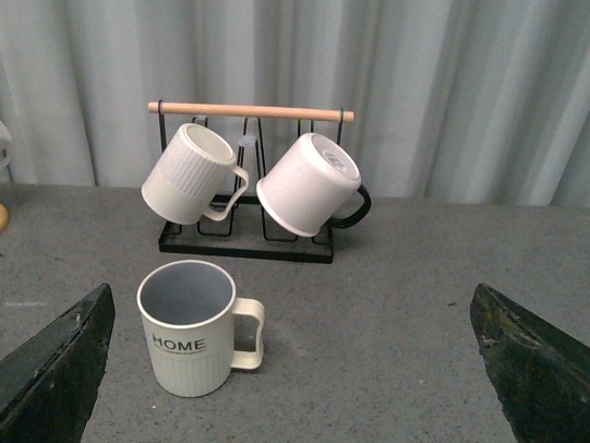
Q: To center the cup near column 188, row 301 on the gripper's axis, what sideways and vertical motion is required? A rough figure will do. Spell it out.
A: Seven centimetres to the left; twenty-three centimetres down
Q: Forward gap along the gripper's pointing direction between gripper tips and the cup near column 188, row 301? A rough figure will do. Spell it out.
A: Twenty-four centimetres
